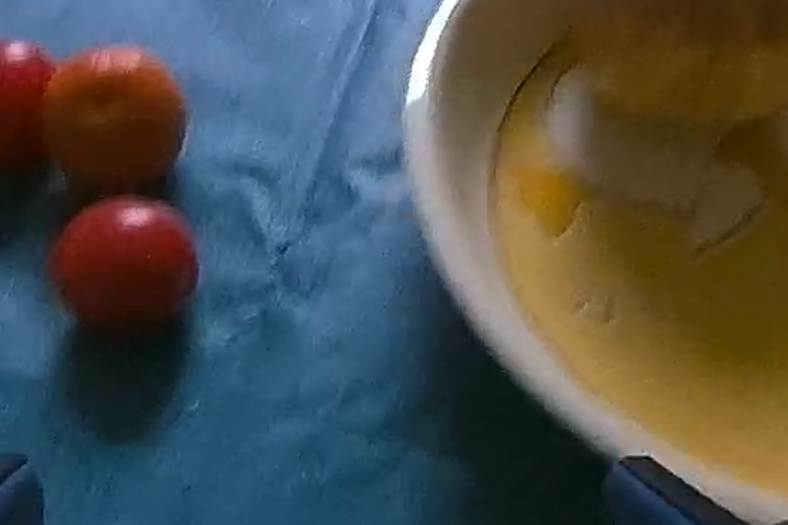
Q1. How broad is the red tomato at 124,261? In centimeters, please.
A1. 3.5

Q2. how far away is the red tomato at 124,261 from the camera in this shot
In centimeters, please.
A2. 23.2

